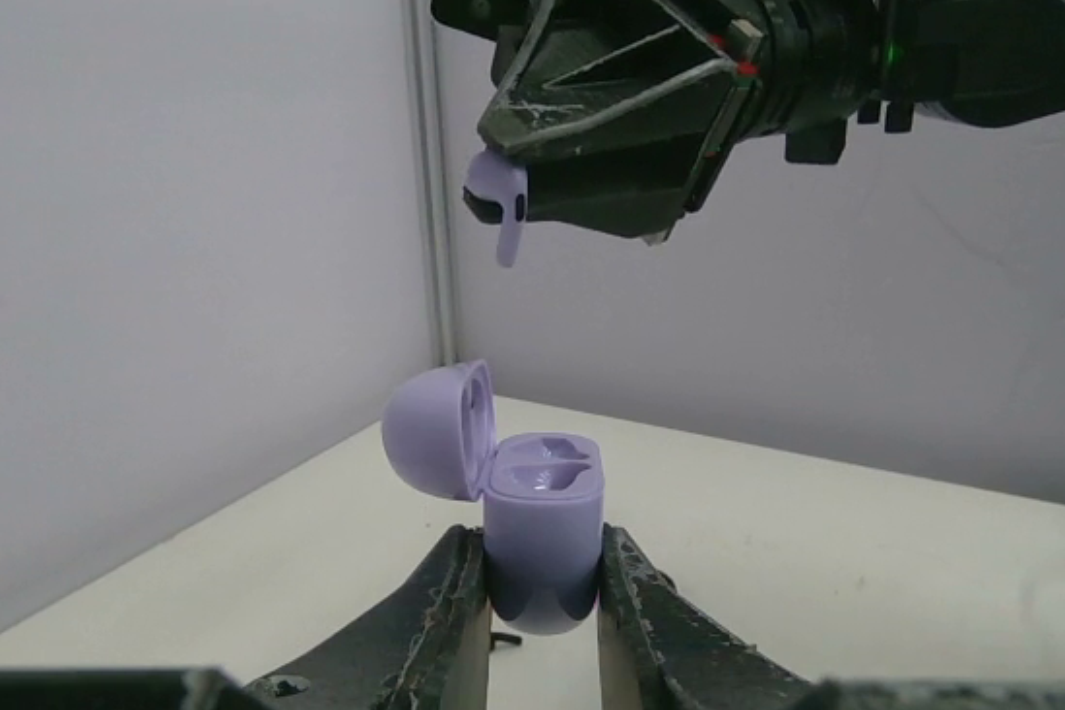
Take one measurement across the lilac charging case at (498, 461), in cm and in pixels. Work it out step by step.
Actual size: about 4.7 cm
Endpoints: (433, 370), (594, 596)
Size in the image = sqrt((594 - 433)^2 + (596 - 370)^2) = 277 px
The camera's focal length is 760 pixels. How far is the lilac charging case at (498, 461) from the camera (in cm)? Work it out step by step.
Distance from the camera = focal length * actual size / size in the image = 760 * 4.7 / 277 = 12.9 cm
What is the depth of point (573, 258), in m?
0.85
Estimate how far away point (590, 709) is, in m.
0.47
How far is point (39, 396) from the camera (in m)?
0.56
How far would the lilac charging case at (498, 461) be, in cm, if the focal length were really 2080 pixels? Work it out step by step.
Distance from the camera = focal length * actual size / size in the image = 2080 * 4.7 / 277 = 35.3 cm
